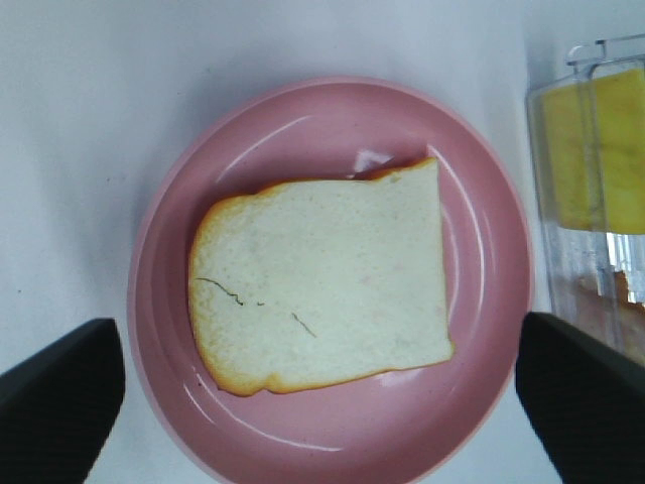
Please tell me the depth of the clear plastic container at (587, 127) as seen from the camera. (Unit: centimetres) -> Roughly 25.6 cm.
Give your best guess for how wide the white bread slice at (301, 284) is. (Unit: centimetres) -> I'd put it at 12.6 cm.
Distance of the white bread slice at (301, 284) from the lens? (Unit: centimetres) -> About 23.5 cm.
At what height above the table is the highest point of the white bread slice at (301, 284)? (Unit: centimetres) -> It reaches 2.8 cm.
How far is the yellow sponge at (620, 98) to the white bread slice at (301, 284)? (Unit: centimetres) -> About 17.5 cm.
